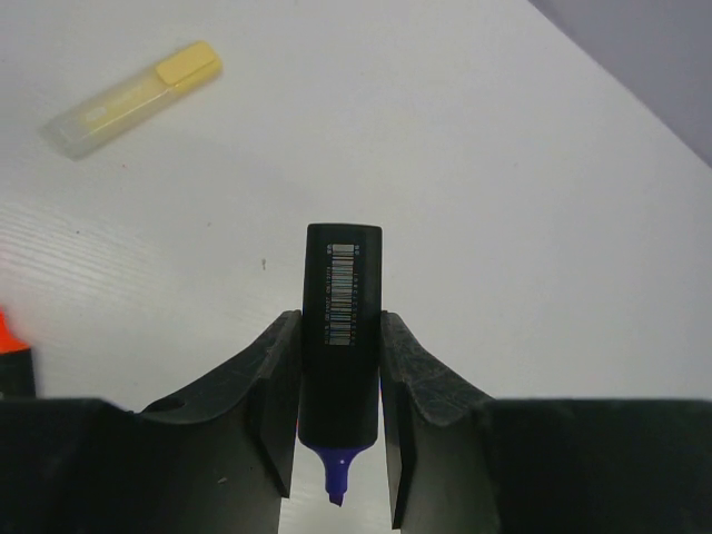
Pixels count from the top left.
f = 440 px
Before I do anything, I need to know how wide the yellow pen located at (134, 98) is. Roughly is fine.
3 centimetres
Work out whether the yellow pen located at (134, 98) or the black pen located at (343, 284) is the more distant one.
The yellow pen
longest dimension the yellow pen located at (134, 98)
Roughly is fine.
12 centimetres
